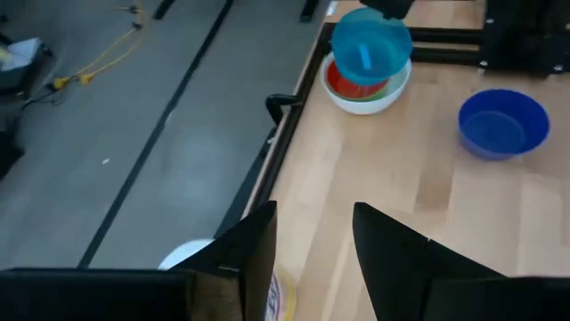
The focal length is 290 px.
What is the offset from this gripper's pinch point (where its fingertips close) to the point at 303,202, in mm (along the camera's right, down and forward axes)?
(17, 49, 395)

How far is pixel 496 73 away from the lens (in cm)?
51.8

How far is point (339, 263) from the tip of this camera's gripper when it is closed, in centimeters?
37.1

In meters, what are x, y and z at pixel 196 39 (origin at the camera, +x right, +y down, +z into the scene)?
(-0.688, -0.932, 2.161)

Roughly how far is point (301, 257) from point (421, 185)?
0.743ft

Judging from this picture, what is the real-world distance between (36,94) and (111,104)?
863mm

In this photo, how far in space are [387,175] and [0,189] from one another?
2640 millimetres

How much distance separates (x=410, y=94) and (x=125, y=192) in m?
1.699

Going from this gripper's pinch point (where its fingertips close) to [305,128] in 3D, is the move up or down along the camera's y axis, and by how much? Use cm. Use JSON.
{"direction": "up", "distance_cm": 8.7}

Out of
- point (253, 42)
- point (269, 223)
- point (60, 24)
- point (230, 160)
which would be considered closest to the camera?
point (269, 223)

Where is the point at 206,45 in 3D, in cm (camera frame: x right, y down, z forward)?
(-59.7, -86.7, 210.2)

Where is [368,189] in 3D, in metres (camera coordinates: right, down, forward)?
(0.136, 0.044, 0.485)

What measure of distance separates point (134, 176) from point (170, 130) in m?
0.352

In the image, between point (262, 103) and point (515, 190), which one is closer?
point (515, 190)

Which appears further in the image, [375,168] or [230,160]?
[230,160]

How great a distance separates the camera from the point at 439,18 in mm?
605

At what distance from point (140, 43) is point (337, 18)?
2.207 metres

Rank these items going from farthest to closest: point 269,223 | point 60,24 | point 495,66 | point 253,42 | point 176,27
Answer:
point 60,24, point 176,27, point 253,42, point 495,66, point 269,223

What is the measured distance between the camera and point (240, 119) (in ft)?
5.647

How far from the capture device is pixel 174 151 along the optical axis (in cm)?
174.8

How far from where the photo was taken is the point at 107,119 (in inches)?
79.94

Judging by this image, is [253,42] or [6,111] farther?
[6,111]

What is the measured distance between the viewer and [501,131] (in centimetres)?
46.9

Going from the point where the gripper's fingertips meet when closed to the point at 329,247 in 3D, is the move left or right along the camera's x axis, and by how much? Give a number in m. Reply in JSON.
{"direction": "right", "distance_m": 0.056}

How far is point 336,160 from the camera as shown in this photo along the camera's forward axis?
1.717ft

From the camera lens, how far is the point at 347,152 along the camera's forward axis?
20.69 inches

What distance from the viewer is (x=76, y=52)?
2502mm
